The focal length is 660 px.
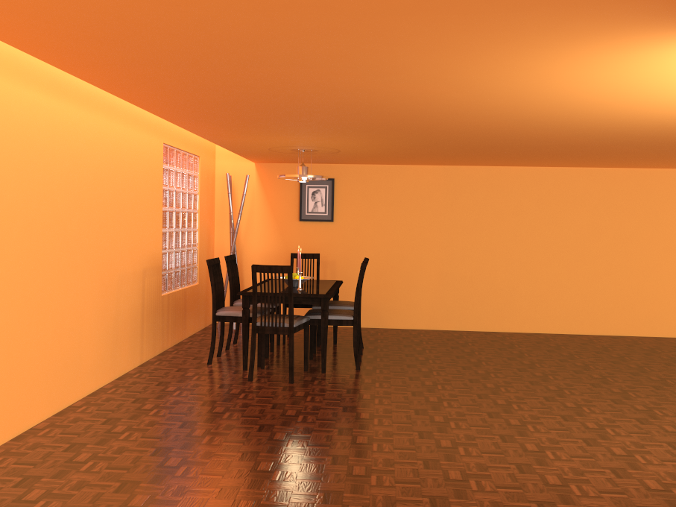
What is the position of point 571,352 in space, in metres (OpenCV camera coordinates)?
(2.05, 0.87, 5.84)

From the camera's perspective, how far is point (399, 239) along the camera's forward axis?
6.91m

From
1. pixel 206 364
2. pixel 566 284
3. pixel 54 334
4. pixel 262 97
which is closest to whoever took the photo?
pixel 262 97

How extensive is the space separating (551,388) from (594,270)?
2.66 meters

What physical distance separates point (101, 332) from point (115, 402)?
1.74 ft

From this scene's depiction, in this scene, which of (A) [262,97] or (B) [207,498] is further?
(A) [262,97]

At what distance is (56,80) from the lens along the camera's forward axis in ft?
11.7

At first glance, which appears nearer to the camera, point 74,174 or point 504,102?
point 504,102

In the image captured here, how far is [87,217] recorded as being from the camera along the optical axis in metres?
4.01

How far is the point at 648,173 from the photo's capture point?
6713mm

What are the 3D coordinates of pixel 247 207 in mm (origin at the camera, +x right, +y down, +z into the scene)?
(-958, -487, 7008)

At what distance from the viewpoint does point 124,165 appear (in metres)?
4.55

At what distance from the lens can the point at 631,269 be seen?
677cm

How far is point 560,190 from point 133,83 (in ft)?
16.2

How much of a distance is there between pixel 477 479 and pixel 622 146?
10.4 feet

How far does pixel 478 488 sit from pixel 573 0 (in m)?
1.92

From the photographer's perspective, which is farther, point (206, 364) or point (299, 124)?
point (206, 364)

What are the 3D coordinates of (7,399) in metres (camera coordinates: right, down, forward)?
(-1.60, 0.70, 3.19)

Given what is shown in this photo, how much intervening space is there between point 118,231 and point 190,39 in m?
2.50

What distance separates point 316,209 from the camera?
6.94 metres

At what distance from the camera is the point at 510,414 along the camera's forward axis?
152 inches

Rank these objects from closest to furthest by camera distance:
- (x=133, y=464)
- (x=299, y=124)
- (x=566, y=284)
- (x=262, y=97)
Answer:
(x=133, y=464)
(x=262, y=97)
(x=299, y=124)
(x=566, y=284)

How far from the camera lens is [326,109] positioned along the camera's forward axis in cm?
364
